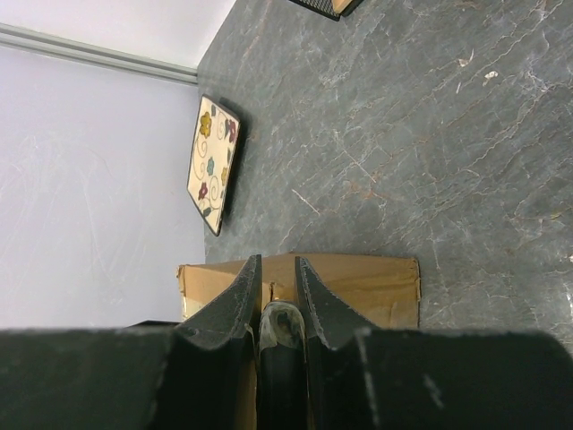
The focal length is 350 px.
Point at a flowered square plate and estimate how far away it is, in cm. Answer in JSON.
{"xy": [218, 124], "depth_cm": 64.1}
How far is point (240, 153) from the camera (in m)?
0.582
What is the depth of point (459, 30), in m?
0.254
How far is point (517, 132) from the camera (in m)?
0.220
